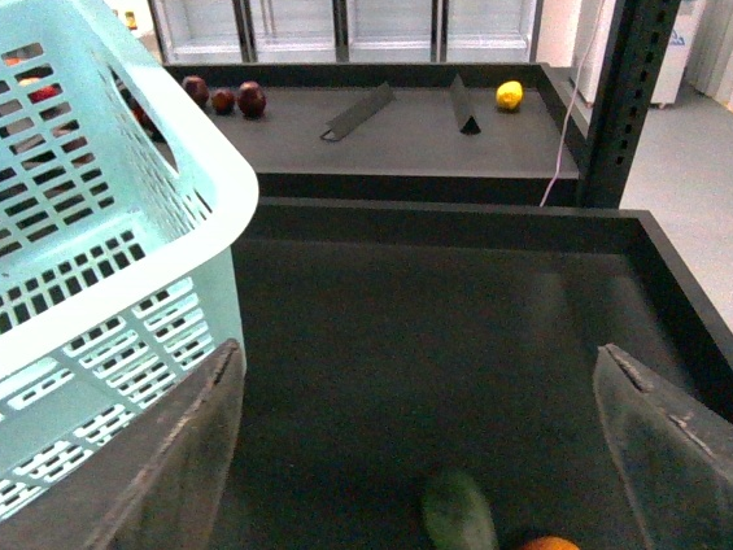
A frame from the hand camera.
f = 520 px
displacement to the green fruit, fingertip origin, gripper axes
Measure in millimeters. Number only. Positive means right and up and forward.
+61, -338, +185
what's the forward distance to the basket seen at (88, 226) from the fingertips along the gripper's axis
Measure in millimeters. Number only.
304
How far do I need to slide sideways to line up with the basket, in millimeters? Number only. Count right as positive.
-249
